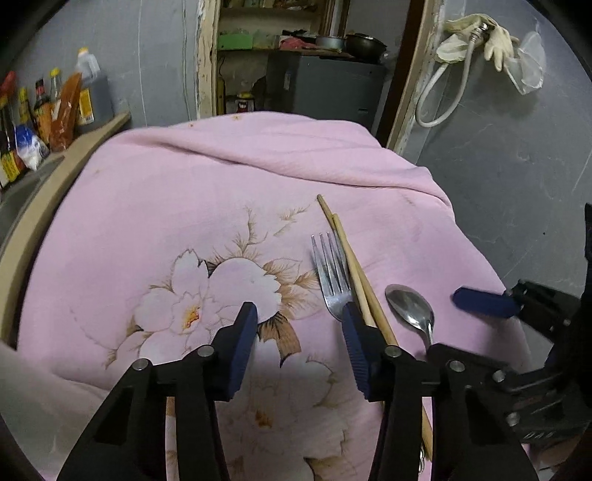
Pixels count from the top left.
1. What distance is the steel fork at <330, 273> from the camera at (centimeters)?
~16.0 cm
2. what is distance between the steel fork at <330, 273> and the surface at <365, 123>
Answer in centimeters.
~121.7 cm
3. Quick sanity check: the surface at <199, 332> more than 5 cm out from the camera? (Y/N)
Y
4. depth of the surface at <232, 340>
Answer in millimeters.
~88 mm
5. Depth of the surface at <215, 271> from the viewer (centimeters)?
~14.8 cm
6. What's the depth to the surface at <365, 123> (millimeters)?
~1078 mm
